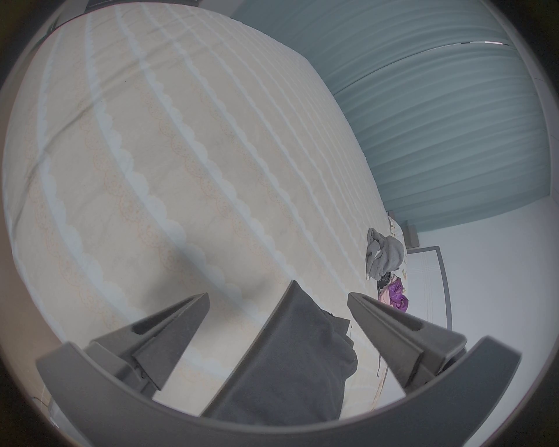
I want the one farther from the camera, the surface at column 150, row 279 or the surface at column 252, row 340. surface at column 252, row 340
What distance is the surface at column 256, row 248 from the camera at? In centimeters, please. 18.2
Can you tell if the surface at column 361, row 194 is more than 29 cm away from the camera? Yep
Which would the camera see as farther away: the surface at column 159, row 180 or the surface at column 290, row 337? surface at column 290, row 337
How far does the surface at column 312, row 341 lie from the point of view of this shot? In centimeters, please. 19.8
Q: distance between the surface at column 150, row 279 and the surface at column 252, row 340? In centimeters, please. 13.0
